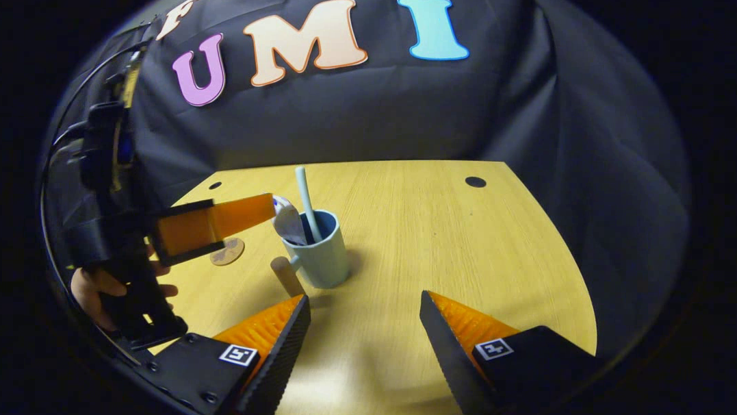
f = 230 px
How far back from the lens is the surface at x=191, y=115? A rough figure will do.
0.51 m from the camera.

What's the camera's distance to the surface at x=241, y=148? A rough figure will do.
0.65 m from the camera.

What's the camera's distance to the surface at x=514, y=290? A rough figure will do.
Looks like 0.24 m.

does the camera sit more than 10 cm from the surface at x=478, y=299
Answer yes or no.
yes

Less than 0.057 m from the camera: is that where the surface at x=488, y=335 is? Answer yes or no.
no

